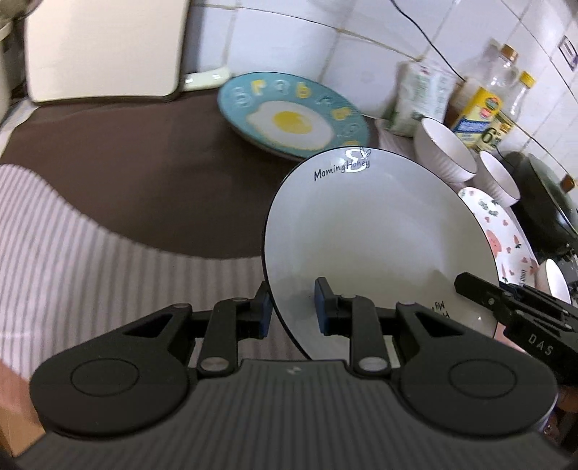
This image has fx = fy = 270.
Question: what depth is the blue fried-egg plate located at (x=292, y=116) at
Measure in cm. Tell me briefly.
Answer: About 35.1 centimeters from the camera.

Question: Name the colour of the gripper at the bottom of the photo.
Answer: The gripper is black.

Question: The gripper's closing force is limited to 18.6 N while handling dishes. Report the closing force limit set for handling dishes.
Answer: The closing force limit is 18.6 N.

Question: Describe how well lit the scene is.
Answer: The scene is brightly and fairly evenly lit.

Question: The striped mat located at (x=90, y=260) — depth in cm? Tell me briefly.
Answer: 19.0 centimeters.

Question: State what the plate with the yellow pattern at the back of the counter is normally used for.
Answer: Serving food

